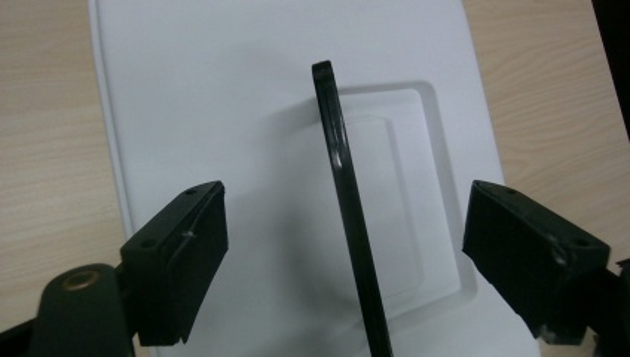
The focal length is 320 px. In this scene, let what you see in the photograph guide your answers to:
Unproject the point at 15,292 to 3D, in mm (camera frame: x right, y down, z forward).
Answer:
(-201, 76, 216)

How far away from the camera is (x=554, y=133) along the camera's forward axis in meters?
0.387

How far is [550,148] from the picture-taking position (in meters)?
0.383

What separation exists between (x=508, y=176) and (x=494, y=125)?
5.9cm

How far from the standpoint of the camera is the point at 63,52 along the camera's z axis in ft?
0.770

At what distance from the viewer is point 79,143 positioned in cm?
23.3

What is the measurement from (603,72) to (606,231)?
0.209m

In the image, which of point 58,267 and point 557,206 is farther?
point 557,206

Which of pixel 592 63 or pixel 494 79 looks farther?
pixel 592 63

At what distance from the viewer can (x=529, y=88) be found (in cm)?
37.8

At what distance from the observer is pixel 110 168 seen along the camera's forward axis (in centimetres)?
23.9

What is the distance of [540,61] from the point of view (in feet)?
1.269

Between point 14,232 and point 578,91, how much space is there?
59.0 centimetres

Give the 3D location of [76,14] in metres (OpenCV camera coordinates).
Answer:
(-0.179, -0.123, 0.239)

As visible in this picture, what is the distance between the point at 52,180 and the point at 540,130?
48.1 cm

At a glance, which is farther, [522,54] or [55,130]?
[522,54]

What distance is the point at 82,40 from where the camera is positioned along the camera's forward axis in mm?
239

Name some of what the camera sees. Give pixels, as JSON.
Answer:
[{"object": "thin black handle", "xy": [342, 179]}]
